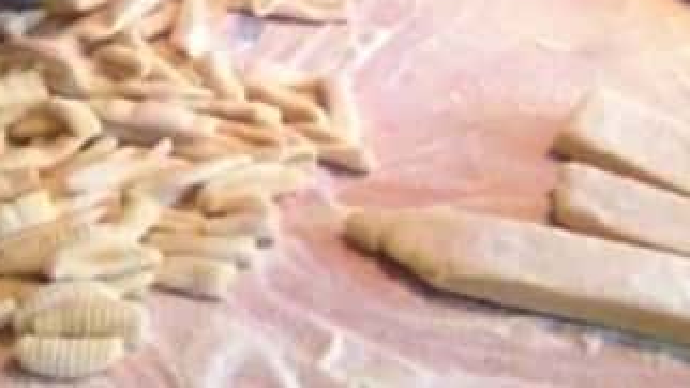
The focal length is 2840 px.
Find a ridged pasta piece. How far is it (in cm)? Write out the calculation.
Position in the image: (91, 320)
Endpoints: (22, 322), (146, 320)
Apparent size = √((146 − 22)² + (322 − 320)²) = 124 px
Real size ≈ 3.9 cm
Distance = focal length × real size / apparent size = 2840 × 3.9 / 124 = 89.3 cm
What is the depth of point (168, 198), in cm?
95.2
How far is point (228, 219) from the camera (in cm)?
94.0
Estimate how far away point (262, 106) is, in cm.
99.2
